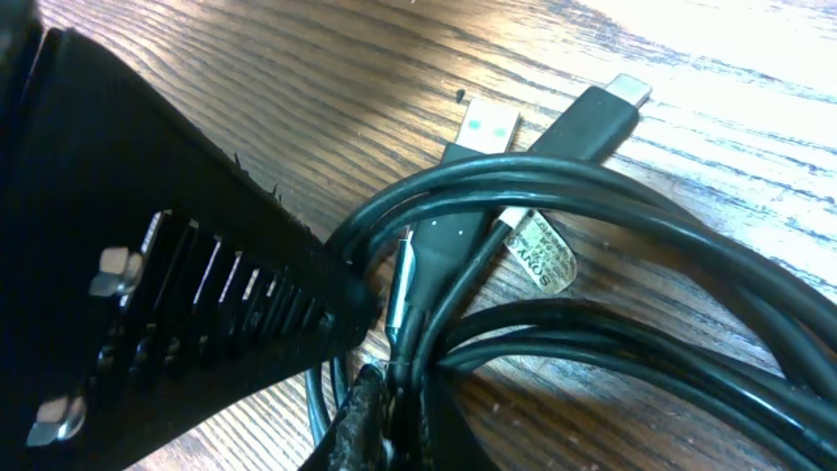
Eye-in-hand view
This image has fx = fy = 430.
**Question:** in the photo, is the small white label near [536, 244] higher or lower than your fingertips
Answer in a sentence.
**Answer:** In the photo, the small white label near [536, 244] appears higher than the fingertips.

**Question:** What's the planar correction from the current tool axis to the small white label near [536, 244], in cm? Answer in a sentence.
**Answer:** Move 2.6 cm to the right and 3.1 cm up to align with the small white label near [536, 244].

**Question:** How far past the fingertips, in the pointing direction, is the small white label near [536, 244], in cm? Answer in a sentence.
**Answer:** It's 1.0 cm.

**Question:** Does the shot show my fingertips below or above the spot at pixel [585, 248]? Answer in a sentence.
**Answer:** In the shot, the fingertips are below the spot at pixel [585, 248].

